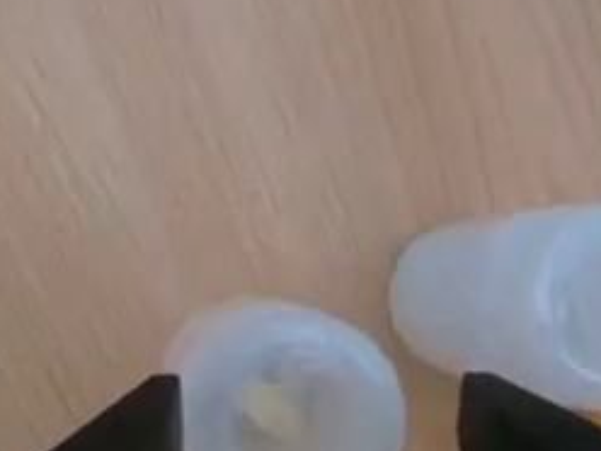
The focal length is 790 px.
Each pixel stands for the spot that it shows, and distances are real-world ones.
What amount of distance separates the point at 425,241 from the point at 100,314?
2.69 inches

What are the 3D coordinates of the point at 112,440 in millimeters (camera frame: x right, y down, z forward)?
(-20, 23, 81)

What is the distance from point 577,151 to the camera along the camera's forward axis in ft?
0.601

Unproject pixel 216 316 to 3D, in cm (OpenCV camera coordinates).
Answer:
(-1.8, 1.9, 16.4)

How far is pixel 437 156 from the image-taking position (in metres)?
0.176

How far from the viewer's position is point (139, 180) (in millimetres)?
162

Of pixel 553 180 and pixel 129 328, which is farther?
pixel 553 180

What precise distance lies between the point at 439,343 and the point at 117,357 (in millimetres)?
65

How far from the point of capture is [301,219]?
6.66 inches

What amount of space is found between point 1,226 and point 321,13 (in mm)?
80

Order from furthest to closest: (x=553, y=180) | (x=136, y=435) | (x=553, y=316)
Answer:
(x=553, y=180) > (x=553, y=316) > (x=136, y=435)

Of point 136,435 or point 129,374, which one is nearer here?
point 136,435

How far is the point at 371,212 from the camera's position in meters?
0.173

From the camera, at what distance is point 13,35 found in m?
0.159

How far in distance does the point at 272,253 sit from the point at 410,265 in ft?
0.094

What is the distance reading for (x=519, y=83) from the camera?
0.181 m

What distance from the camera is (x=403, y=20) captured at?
0.176 metres
